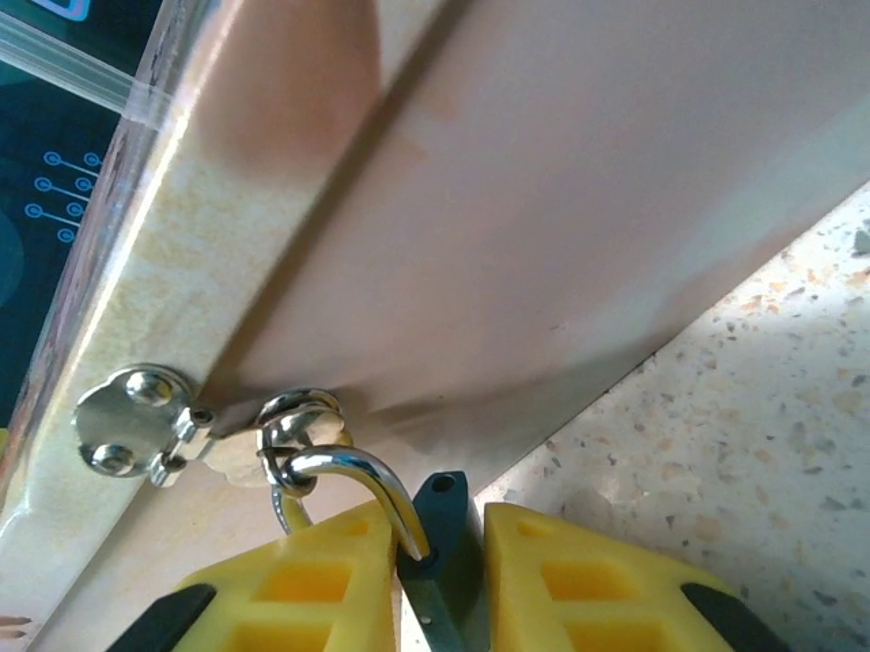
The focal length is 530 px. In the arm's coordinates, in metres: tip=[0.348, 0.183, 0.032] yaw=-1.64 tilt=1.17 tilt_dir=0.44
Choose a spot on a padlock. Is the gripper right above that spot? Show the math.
Padlock: at (445, 587)
Spot straight below the gripper: (445, 528)
Offset right in the picture ≈ 0.007 m
Offset up in the picture ≈ -0.010 m
Picture right, in the arm's axes = (cos(yaw), sin(yaw)) = (cos(-1.64), sin(-1.64)) = (-0.069, -0.998)
Picture up, in the arm's axes = (-sin(yaw), cos(yaw)) = (0.998, -0.069)
Move = offset right * picture right + offset up * picture up = 0.007 * (-0.069, -0.998) + (-0.010) * (0.998, -0.069) = (-0.010, -0.006) m
Goal = tip + move = (0.348, 0.183) + (-0.010, -0.006) = (0.338, 0.177) m
Distance to move = sqrt((-0.010)^2 + (-0.006)^2) = 0.012 m
Lined up (within 0.02 m)? 0.012 < 0.02, so yes
